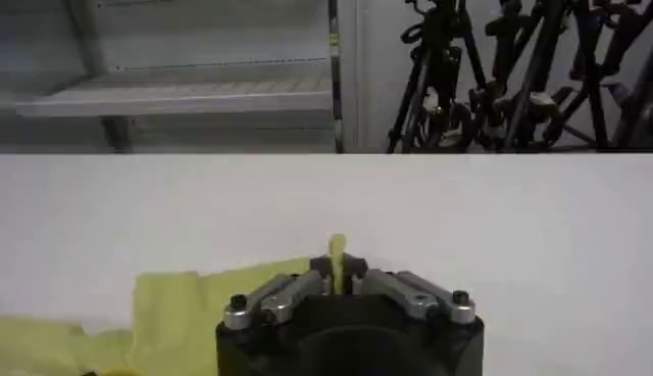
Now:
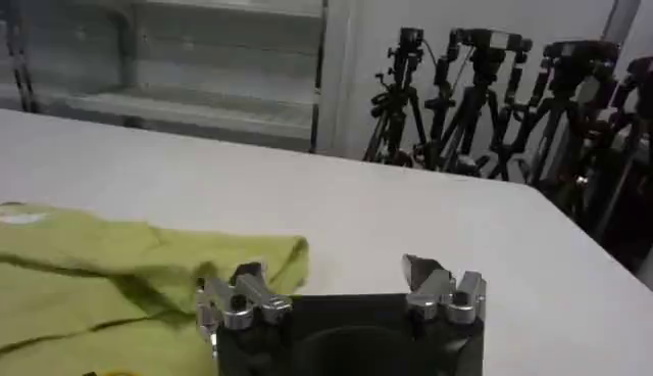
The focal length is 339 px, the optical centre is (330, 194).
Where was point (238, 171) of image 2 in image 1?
[230, 229]
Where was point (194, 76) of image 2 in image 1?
[172, 46]
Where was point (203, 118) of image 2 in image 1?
[188, 102]
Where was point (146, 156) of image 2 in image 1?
[65, 222]
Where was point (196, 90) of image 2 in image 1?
[178, 64]
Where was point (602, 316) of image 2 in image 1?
out of view
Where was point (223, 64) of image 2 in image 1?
[204, 25]
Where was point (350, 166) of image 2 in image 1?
[429, 170]
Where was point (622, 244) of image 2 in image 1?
out of view
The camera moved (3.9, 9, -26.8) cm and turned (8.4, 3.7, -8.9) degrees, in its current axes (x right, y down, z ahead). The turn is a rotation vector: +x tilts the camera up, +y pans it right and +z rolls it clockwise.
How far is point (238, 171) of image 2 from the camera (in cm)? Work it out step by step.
Same point in image 1: (230, 229)
Lens distortion: small
With the camera's turn undone = (230, 229) rotated by (-8.4, -3.7, 8.9) degrees = (195, 263)
Disparity in y = 263 - 171 = 92 px
Pixels from centre = 263 - 194 = 69 px
Depth = (focal length · move down - pixels from centre · move ahead) / disparity = (339 · 9 - 69 · (-26.8)) / 92 = (3051 - (-1849.2)) / 92 = 4900.2 / 92 = 53.3 cm
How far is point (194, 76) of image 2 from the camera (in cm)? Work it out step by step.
Same point in image 1: (172, 46)
Lens distortion: small
With the camera's turn undone = (172, 46) rotated by (-8.4, -3.7, 8.9) degrees = (175, 75)
Disparity in x = 175 - 194 = -19 px
Pixels from centre = 175 - 330 = -155 px
Depth = (focal length · move right - pixels from centre · move ahead) / disparity = (339 · 3.9 - (-155) · (-26.8)) / (-19) = (1322.1 - 4154) / (-19) = -2831.9 / (-19) = 149.0 cm
